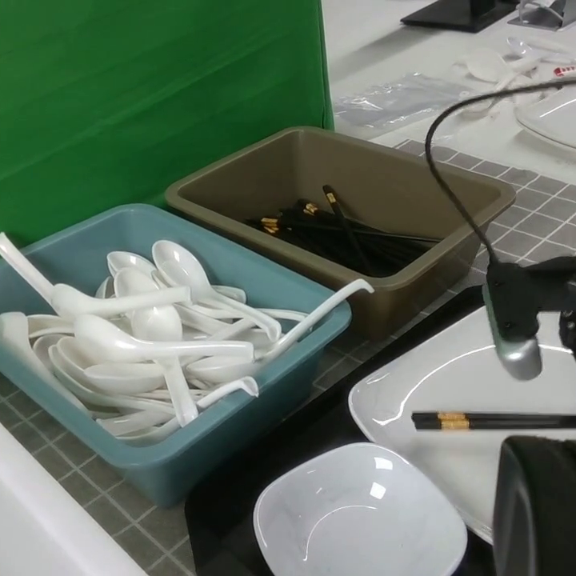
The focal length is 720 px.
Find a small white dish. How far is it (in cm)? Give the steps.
Pixel: (359, 516)
Endpoints: (253, 509), (455, 509)
Size in pixels = 455 − 253 = 202 px
Real size ≈ 13.4 cm
Distance from the camera = focal length × real size / size in pixels = 720 × 13.4 / 202 = 47.8 cm
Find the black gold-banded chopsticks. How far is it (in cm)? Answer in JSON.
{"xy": [506, 419], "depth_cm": 56.9}
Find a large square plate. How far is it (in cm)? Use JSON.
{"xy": [434, 385], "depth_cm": 60.7}
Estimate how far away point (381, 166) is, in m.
0.813
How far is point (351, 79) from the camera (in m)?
1.233
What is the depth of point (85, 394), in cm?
56.8
